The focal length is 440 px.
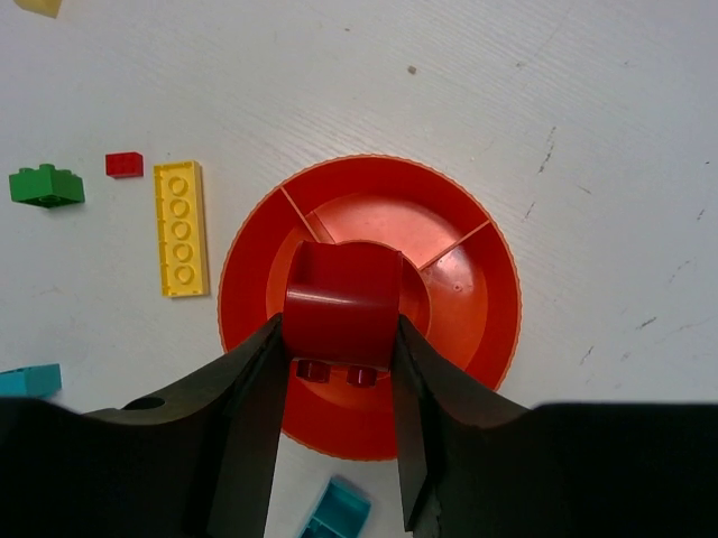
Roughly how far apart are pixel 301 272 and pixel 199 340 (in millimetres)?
221

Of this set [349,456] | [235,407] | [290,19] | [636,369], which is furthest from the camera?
[290,19]

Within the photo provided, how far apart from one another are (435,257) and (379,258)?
129 mm

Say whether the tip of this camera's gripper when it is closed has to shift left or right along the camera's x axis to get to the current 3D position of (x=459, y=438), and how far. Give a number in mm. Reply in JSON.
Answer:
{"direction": "right", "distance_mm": 17}

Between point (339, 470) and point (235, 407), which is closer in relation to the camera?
point (235, 407)

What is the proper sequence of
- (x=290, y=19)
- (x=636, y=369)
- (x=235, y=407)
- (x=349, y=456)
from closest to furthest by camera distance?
(x=235, y=407), (x=349, y=456), (x=636, y=369), (x=290, y=19)

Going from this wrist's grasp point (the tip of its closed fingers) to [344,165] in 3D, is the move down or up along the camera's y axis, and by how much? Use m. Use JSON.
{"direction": "up", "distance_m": 0.072}

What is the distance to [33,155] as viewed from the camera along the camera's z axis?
1.102 feet

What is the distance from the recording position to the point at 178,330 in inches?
12.66

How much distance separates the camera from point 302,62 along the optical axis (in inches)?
12.40

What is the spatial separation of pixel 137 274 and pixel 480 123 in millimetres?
271

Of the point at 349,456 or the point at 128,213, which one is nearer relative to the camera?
the point at 349,456

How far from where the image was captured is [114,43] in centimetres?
33.0

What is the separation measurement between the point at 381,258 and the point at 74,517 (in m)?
0.104

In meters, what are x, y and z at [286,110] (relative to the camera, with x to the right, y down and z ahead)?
(-0.052, -0.119, 0.316)

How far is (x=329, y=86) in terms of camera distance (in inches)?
12.31

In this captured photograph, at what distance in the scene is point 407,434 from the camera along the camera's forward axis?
0.092m

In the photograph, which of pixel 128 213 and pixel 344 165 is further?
pixel 128 213

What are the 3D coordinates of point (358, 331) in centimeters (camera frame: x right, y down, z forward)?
(0.0, 1.6, 12.5)

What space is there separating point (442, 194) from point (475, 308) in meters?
0.085

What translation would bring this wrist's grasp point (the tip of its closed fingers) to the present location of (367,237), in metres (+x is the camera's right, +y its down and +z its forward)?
(0.012, -0.042, 0.141)

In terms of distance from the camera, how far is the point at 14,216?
0.337 m

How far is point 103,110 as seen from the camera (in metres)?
0.330

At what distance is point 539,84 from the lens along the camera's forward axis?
298 mm

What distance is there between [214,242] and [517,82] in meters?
0.241

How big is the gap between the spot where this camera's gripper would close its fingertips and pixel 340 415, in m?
0.120

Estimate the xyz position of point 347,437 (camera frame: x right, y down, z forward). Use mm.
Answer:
(-6, 84, 228)
